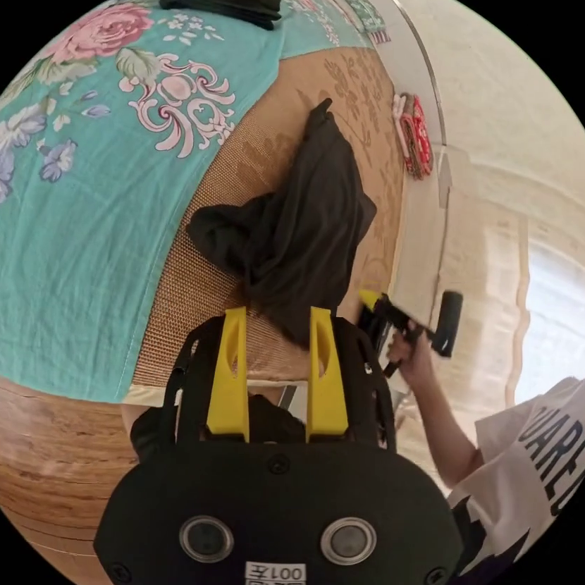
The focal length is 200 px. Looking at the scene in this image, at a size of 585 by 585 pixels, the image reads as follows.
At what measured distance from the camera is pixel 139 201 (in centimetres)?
11.7

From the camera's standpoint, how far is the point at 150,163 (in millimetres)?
117

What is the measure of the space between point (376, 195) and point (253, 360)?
26.91 inches

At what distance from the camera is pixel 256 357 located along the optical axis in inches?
9.10

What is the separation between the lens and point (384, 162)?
2.309 feet

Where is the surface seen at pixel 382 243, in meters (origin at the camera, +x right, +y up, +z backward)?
(0.367, 0.206, -0.763)

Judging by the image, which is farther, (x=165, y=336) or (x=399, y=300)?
(x=399, y=300)

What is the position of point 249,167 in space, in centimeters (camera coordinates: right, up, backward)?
(-4.9, 14.7, -20.6)

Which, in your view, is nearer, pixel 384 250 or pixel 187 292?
pixel 187 292

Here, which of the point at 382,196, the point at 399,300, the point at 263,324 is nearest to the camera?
the point at 263,324

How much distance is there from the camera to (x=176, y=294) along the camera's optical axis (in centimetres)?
15.1

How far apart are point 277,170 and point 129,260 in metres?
0.212

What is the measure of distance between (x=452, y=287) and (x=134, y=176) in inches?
52.27

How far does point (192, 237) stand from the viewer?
157 millimetres

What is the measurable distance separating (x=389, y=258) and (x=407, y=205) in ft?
2.090

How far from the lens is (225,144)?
0.175 m

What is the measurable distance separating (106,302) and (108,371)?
51mm

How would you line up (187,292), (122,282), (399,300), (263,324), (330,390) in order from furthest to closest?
1. (399,300)
2. (263,324)
3. (187,292)
4. (122,282)
5. (330,390)

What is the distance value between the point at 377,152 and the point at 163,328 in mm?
864

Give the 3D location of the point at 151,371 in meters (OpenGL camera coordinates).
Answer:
(-0.117, -0.063, -0.130)

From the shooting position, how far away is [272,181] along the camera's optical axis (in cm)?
23.9

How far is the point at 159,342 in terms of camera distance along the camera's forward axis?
0.137 metres
